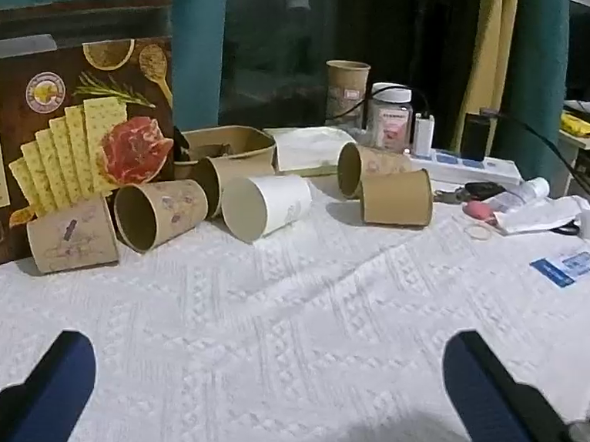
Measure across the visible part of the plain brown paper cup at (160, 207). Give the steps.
Actual span: about 6.1 cm
Opposite edges: (158, 183), (164, 242)
Span in pixels = sqrt((164 - 158)^2 + (242 - 183)^2) = 59 px
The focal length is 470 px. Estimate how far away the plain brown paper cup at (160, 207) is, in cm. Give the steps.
Distance from the camera = focal length * actual span / span in pixels = 470 * 6.1 / 59 = 48.6 cm
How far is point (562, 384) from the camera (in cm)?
31.9
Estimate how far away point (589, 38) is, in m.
1.432
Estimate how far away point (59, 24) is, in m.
0.402
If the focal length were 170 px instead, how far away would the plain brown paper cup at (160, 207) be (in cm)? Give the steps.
Distance from the camera = focal length * actual span / span in pixels = 170 * 6.1 / 59 = 17.6 cm
